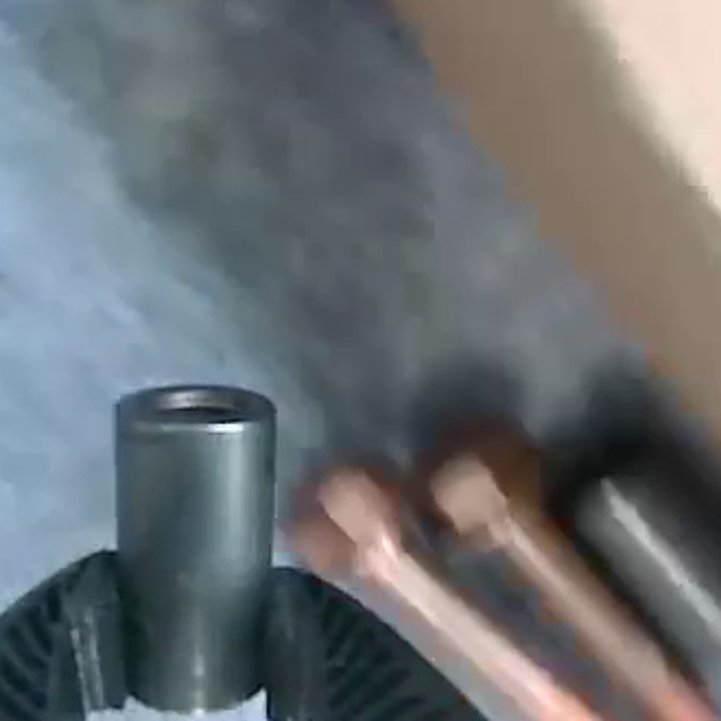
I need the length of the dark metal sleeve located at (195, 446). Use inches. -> 1.5
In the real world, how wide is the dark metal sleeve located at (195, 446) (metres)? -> 0.017
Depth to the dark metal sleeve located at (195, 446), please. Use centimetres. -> 10.8
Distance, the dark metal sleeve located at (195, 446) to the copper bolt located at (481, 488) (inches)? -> 1.8
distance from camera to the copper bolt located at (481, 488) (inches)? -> 5.4
